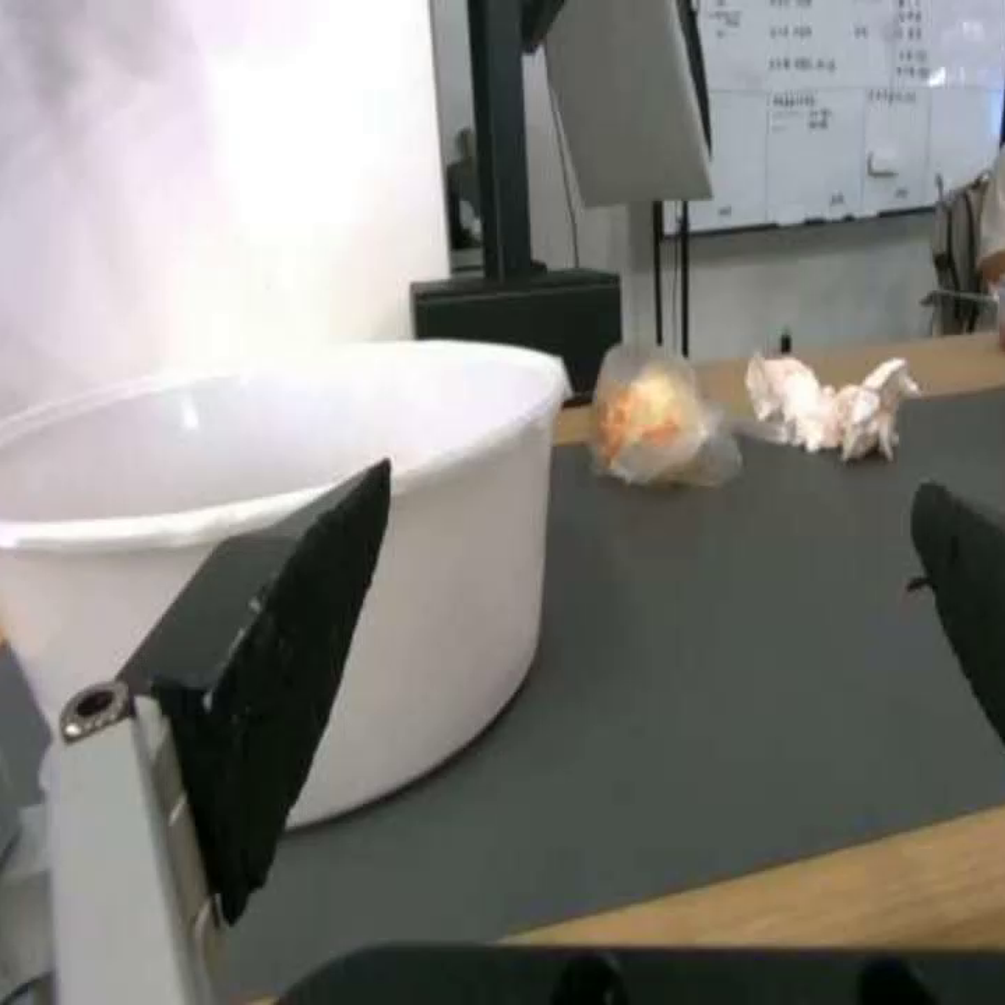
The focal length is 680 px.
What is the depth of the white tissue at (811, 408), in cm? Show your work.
Actual size ≈ 10.5 cm
Opposite edges: (753, 407), (898, 411)
Size in the image = √((898 - 753)² + (411 - 407)²) = 145 px
Distance from the camera = focal length × actual size / size in the image = 680 × 10.5 / 145 = 49.2 cm
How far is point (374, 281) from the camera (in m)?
0.746
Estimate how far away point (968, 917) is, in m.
0.187
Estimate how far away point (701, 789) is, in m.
0.230
